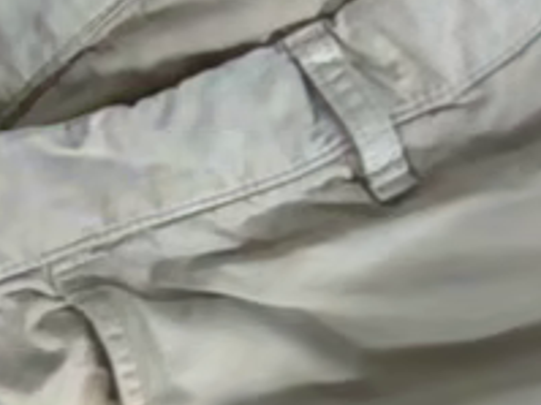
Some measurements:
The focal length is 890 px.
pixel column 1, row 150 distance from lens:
23 cm.
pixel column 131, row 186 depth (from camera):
25 cm.
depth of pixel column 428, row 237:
27 cm.
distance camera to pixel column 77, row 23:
26 cm.
